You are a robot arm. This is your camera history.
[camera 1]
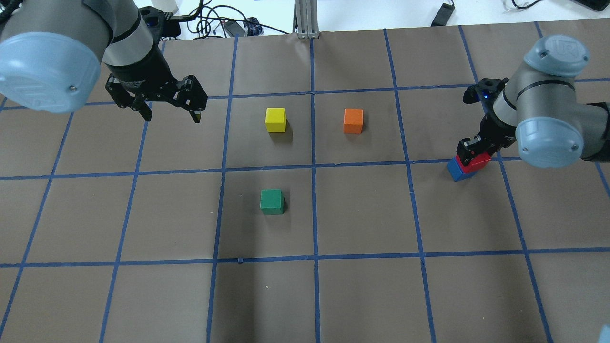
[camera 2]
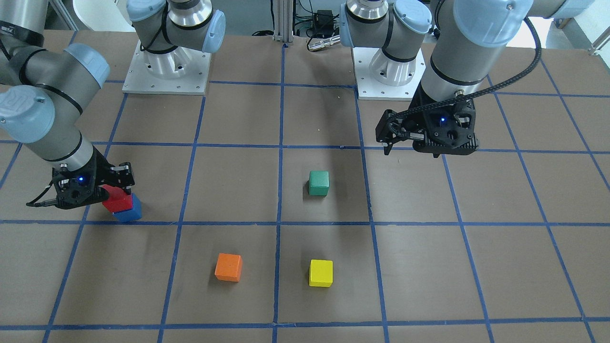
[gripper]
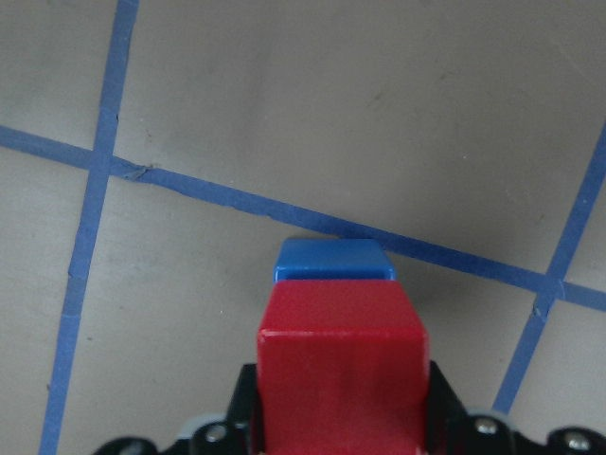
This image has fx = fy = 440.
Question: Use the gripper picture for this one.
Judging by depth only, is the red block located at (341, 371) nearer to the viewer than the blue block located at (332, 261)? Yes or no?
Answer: yes

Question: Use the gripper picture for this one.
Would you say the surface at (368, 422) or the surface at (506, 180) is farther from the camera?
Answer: the surface at (506, 180)

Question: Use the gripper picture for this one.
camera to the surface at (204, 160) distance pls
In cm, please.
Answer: around 21.9 centimeters

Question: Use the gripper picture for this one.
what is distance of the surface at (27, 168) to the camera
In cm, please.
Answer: around 22.1 centimeters

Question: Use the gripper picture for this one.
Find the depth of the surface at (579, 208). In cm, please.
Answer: around 22.0 centimeters

